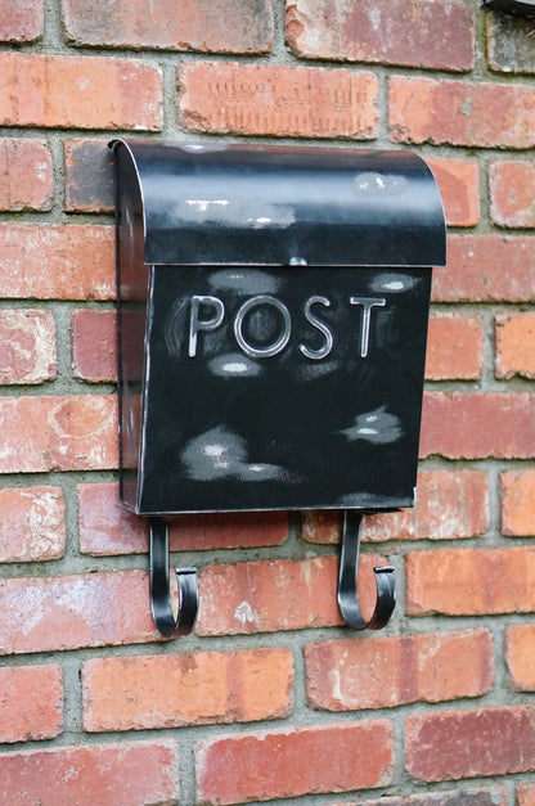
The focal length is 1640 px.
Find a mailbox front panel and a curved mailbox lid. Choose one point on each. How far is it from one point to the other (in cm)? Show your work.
Mailbox front panel: at (282, 388), depth ≈ 141.7 cm
Curved mailbox lid: at (284, 205), depth ≈ 139.3 cm
Difference across the image ≈ 15.6 cm
Depth difference = 141.7 - 139.3 = 2.4 cm
Straight-line distance = √(difference across the image² + depth difference²) = √(15.6² + 2.4²) = 15.8 cm
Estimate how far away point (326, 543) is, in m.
1.541
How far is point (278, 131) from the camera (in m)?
1.507
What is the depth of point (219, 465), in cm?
141.1
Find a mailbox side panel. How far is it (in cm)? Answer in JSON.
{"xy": [130, 323], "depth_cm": 143.3}
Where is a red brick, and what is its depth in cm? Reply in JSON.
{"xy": [188, 689], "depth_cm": 149.7}
